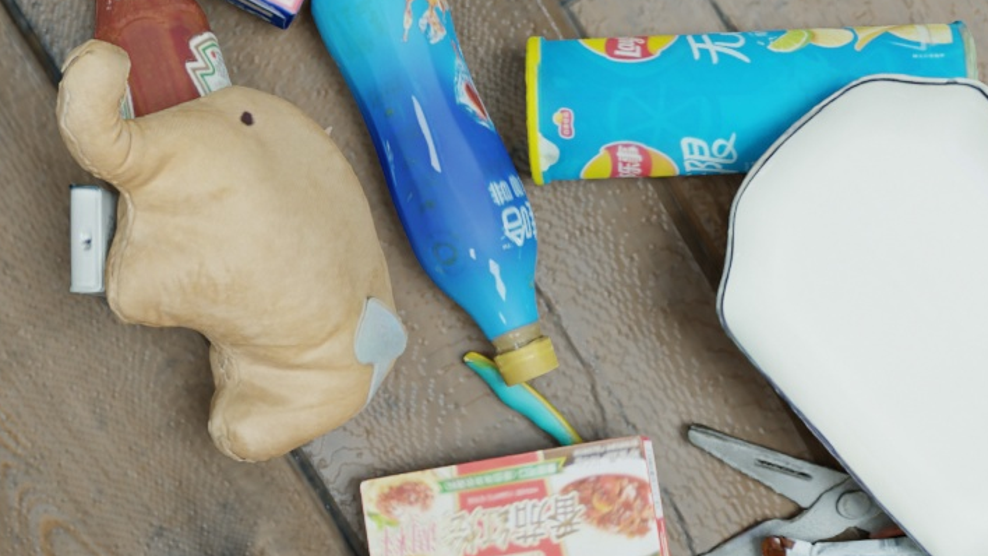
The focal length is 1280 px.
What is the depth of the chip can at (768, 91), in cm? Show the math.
Opposite edges: (526, 94), (976, 76)
True size across the line of sight: about 22.1 cm
Apparent size = sqrt((976 - 526)^2 + (94 - 76)^2) = 450 px
Distance = focal length * true size / apparent size = 1280 * 22.1 / 450 = 62.9 cm
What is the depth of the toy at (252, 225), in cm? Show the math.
Opposite edges: (114, 43), (241, 461)
True size across the line of sight: about 20.3 cm
Apparent size = sqrt((241 - 114)^2 + (461 - 43)^2) = 437 px
Distance = focal length * true size / apparent size = 1280 * 20.3 / 437 = 59.5 cm
